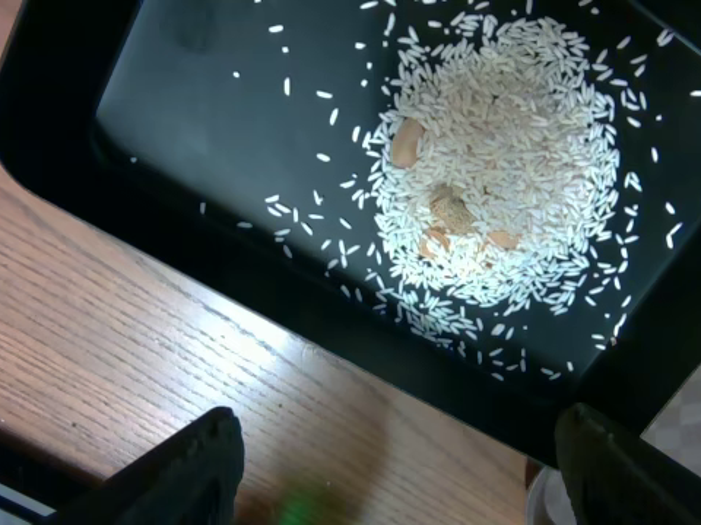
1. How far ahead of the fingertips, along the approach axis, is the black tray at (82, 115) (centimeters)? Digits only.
12.4
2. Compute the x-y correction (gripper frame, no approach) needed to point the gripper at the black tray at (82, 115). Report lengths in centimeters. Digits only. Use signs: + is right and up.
[-12.5, 4.3]
